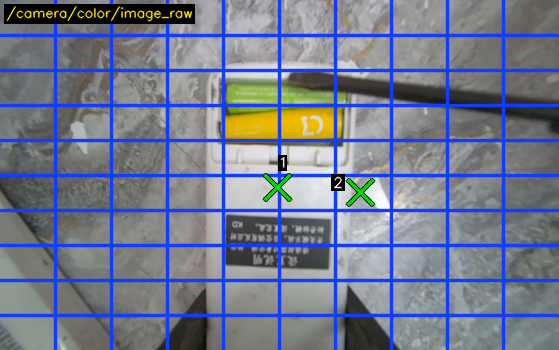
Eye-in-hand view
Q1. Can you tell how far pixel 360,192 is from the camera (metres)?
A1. It's about 0.092 metres away.

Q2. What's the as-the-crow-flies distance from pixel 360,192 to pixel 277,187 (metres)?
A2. Best guess: 0.040 metres.

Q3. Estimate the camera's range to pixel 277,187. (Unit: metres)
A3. Close to 0.073 metres.

